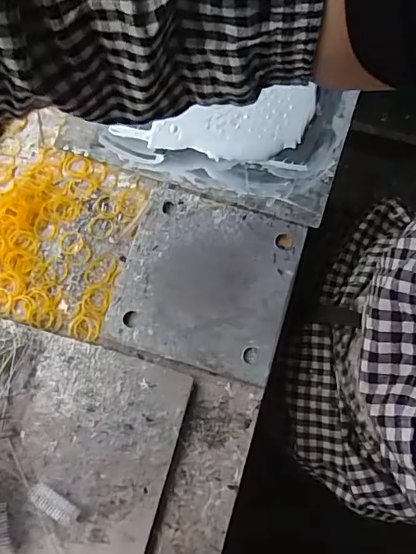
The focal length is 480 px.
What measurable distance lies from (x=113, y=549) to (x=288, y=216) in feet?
1.314

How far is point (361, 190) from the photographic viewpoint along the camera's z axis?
1294 mm

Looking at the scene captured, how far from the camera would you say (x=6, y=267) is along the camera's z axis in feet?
1.797

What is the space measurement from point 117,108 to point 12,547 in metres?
0.427

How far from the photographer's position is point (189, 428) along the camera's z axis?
509 millimetres

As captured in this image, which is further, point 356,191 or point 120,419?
point 356,191

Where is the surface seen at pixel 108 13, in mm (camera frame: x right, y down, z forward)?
(-46, -121, 221)

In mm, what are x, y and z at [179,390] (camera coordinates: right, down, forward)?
(-30, 122, 510)

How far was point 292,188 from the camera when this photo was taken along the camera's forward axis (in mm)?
576

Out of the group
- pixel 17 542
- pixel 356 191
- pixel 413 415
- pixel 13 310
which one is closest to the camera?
pixel 413 415

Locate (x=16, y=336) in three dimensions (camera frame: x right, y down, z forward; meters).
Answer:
(-0.203, 0.064, 0.505)

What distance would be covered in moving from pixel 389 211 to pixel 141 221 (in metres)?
0.316

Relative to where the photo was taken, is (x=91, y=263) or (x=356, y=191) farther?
(x=356, y=191)

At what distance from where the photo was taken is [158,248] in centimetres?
55.6

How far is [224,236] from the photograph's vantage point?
0.563m

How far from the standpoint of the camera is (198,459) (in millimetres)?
500

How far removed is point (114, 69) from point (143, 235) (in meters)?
0.312

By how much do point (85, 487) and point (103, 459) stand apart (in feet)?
0.101

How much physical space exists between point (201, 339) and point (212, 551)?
8.40 inches

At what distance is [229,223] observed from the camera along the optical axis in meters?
0.567

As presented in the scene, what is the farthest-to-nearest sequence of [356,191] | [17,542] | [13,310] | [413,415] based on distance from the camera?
[356,191] → [13,310] → [17,542] → [413,415]

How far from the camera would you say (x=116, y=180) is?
1.922 feet

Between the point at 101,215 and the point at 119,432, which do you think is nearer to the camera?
the point at 119,432
